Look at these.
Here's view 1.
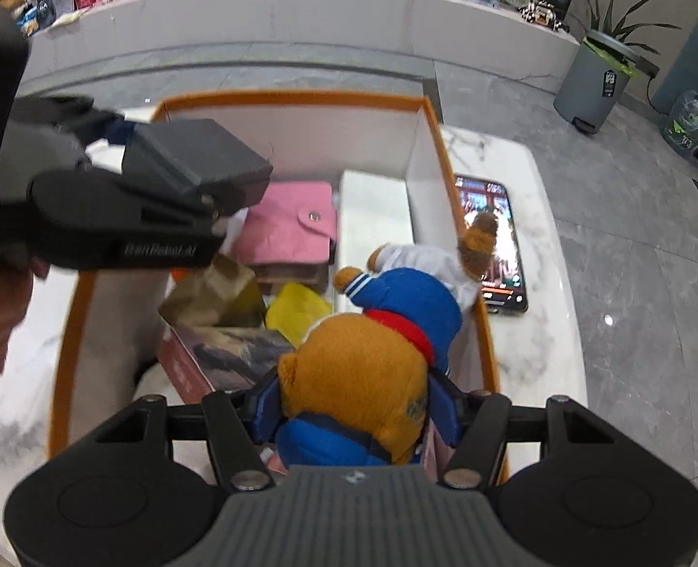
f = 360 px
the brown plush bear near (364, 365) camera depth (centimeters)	11.3
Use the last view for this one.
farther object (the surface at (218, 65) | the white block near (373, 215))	surface at (218, 65)
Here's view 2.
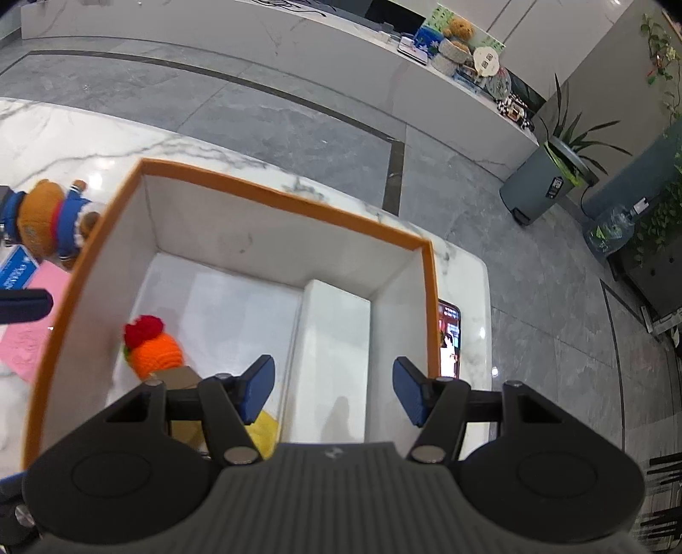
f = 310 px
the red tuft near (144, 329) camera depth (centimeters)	19.5
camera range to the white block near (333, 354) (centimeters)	25.1
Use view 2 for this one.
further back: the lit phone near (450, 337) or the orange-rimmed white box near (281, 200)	lit phone
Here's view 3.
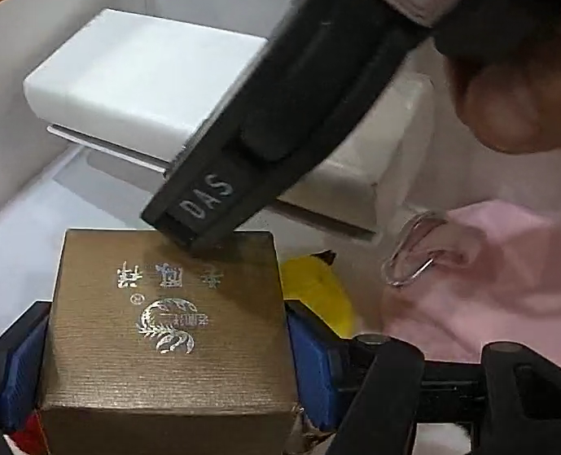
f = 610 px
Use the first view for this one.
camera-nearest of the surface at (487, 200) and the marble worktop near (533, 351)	marble worktop near (533, 351)
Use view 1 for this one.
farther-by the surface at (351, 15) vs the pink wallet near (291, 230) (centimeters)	88.0
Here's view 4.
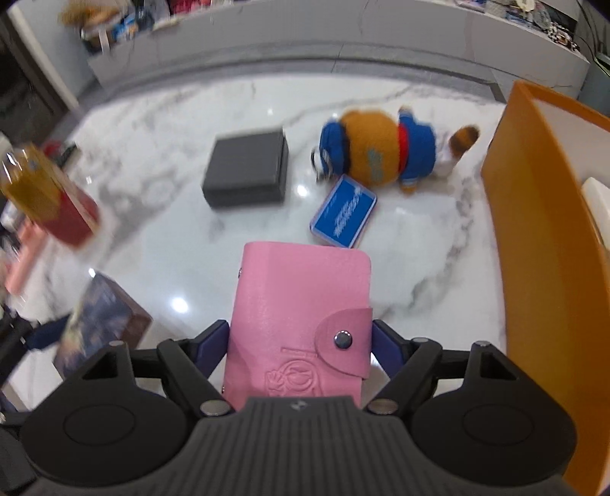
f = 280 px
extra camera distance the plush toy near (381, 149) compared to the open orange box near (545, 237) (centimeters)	7.9
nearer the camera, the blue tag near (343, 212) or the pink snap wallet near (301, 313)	pink snap wallet
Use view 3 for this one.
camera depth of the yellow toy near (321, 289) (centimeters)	23.2
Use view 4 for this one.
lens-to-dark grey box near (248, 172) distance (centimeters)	24.0
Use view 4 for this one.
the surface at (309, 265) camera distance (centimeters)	13.2
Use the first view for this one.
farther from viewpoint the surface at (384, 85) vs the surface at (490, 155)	surface at (384, 85)
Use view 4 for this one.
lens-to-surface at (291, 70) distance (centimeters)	108.8
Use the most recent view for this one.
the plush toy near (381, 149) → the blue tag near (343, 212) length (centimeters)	6.1
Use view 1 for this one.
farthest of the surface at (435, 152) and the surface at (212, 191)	surface at (435, 152)
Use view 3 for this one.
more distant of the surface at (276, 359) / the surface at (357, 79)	surface at (276, 359)
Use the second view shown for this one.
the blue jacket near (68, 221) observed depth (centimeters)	19.2
